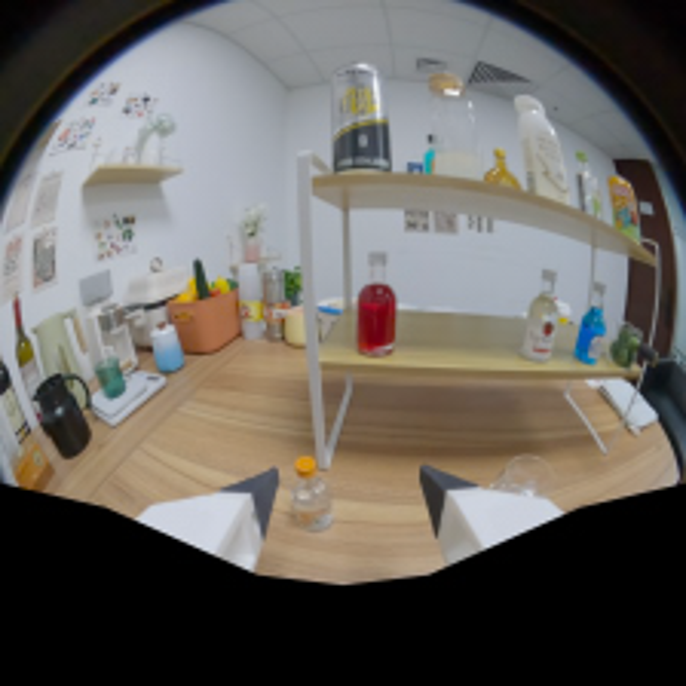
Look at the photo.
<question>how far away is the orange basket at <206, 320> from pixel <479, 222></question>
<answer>Close to 77.4 inches.</answer>
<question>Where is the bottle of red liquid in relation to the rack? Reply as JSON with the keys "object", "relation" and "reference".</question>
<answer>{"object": "bottle of red liquid", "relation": "on", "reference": "lower shelf of the rack"}</answer>
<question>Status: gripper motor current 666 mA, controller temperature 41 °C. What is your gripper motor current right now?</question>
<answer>666 mA</answer>
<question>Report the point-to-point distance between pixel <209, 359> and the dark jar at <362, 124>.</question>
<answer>~24.8 inches</answer>
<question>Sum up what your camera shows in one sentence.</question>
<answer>A fisheye view shows a gripper's two jaws over a wooden table, with a rack of assorted bottles ahead and various containers along the left side.</answer>
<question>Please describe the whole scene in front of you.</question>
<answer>A wooden table holds a white-framed rack with bottles and containers on its two shelves, and a small clear bottle stands between my gripper jaws. To the left are an orange container with yellow and green items, a black jug and other kitchen-style items. White walls with small pictures and a wall shelf are behind them.</answer>
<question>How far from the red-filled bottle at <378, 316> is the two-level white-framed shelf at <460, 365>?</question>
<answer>~3.6 inches</answer>
